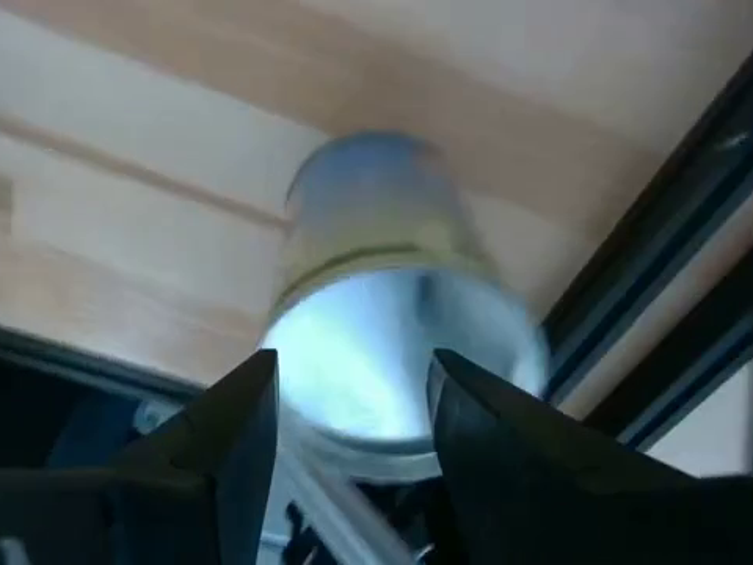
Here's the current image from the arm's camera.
Along the approach axis only, how far from the fingertips to the can at (391, 292) in centimetres? Answer: 1.2 cm
The can at (391, 292): how far above or below the gripper axis, as the wrist camera sees it in centimetres? Answer: up: 1.4 cm
Tell me the sideways distance I'd have to cover to line up with the can at (391, 292). (Unit: centimetres) Answer: right: 0.9 cm
